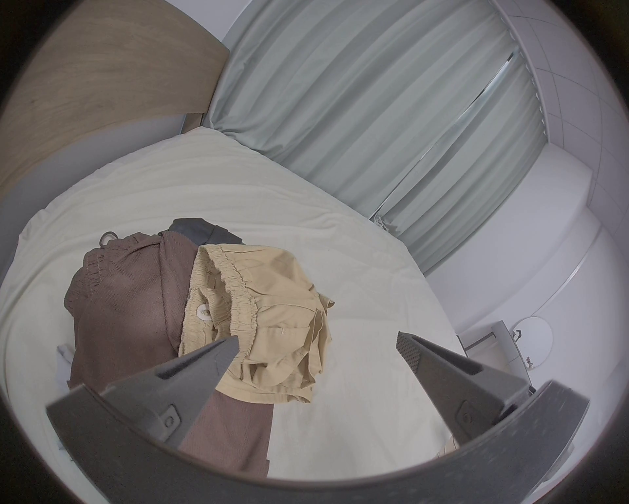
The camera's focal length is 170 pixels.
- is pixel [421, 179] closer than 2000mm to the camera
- yep
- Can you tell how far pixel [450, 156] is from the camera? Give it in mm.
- 1015mm
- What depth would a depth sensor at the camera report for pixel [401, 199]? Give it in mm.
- 1343mm
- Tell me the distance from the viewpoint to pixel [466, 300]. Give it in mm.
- 1566mm
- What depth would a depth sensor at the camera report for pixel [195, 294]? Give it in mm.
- 203mm
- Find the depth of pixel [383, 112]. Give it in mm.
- 846mm
